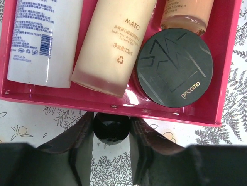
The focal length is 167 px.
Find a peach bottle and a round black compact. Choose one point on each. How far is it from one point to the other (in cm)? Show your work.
Peach bottle: at (185, 13), depth ≈ 12.4 cm
Round black compact: at (174, 66), depth ≈ 12.8 cm
Gap across the image ≈ 4.0 cm
Depth gap = 12.8 − 12.4 = 0.4 cm
Total distance = √(gap across the image² + depth gap²) = √(4.0² + 0.4²) = 4.0 cm
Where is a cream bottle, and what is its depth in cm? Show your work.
Location: (112, 46)
Opposite edges: (87, 31), (138, 50)
Size in the image = √((138 − 87)² + (50 − 31)²) = 54 px
Actual size ≈ 3.9 cm
Depth = focal length × actual size ÷ size in the image = 167 × 3.9 ÷ 54 = 12.1 cm
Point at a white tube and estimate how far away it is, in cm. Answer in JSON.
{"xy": [44, 38], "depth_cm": 10.5}
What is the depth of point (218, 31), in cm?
14.1
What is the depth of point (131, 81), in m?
0.16
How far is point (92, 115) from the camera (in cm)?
13.0
